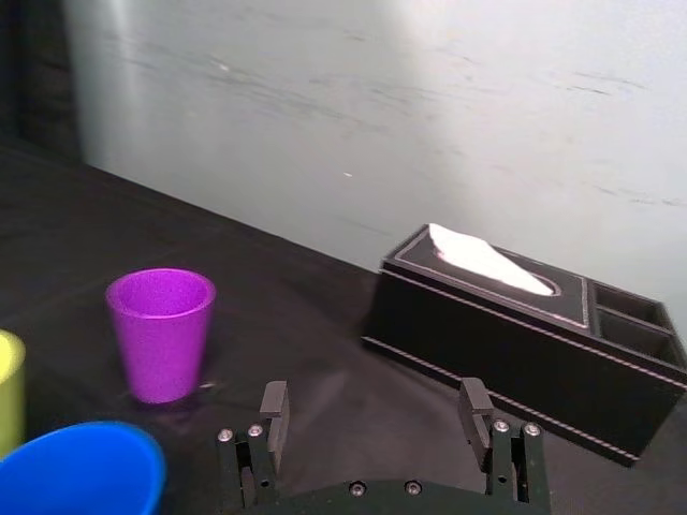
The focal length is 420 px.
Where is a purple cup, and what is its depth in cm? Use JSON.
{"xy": [162, 332], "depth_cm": 26.4}
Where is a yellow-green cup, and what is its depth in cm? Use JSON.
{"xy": [10, 393], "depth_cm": 20.8}
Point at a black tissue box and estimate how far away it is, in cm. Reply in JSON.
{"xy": [515, 332], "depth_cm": 33.0}
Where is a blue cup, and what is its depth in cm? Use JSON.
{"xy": [82, 473], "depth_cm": 18.7}
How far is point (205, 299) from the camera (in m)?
0.300
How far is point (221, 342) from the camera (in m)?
0.374
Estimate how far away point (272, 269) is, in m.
0.507
